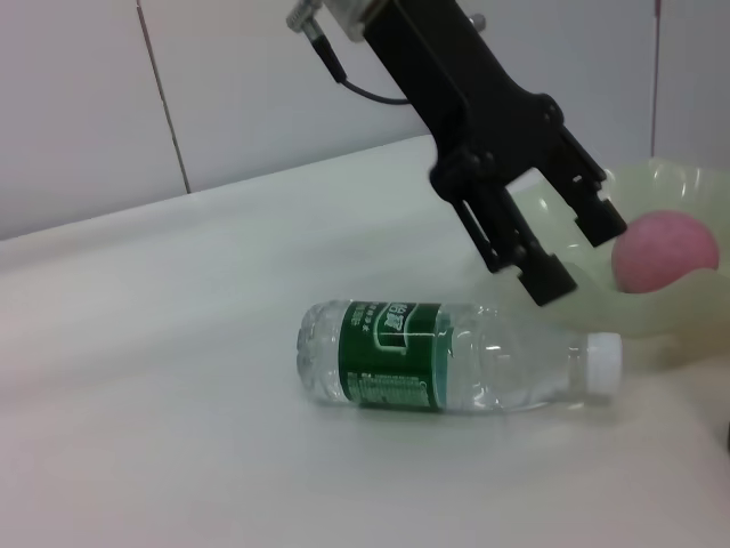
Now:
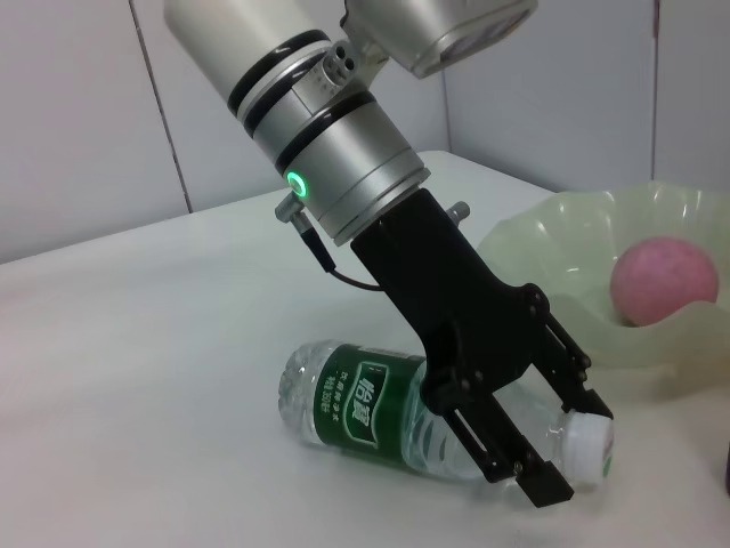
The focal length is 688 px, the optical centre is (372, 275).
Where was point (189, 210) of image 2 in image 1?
[188, 191]
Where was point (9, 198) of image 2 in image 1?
[9, 175]
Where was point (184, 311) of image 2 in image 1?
[185, 285]
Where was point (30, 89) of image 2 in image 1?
[31, 66]
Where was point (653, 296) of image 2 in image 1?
[654, 267]
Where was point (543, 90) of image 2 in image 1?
[544, 73]
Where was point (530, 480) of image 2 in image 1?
moved
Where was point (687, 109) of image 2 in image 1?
[688, 87]
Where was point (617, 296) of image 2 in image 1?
[618, 268]
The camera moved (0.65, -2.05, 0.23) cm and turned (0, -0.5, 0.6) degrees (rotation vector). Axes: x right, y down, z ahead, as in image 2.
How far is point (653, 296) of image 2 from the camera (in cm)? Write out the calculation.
Match in image 1: (654, 267)
Lens distortion: small
Without the rotation = (654, 267) rotated by (0, 0.5, -0.6) degrees = (661, 264)
Shift in y = 264 - 296 = -32 px
Pixels from centre = 264 - 275 = -11 px
Depth = (focal length · move down - pixels from centre · move ahead) / shift = (688 · (-2.05) - (-11) · 0.23) / (-32) = (-1410.4 - (-2.53)) / (-32) = -1407.87 / (-32) = 44.0 cm
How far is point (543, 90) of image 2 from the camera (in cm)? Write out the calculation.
Match in image 1: (544, 73)
Lens distortion: small
Without the rotation = (544, 73) rotated by (0, 0.5, -0.6) degrees = (548, 71)
Shift in y = 71 - 90 = -19 px
Pixels from centre = 71 - 275 = -204 px
Depth = (focal length · move down - pixels from centre · move ahead) / shift = (688 · (-2.05) - (-204) · 0.23) / (-19) = (-1410.4 - (-46.92)) / (-19) = -1363.48 / (-19) = 71.8 cm
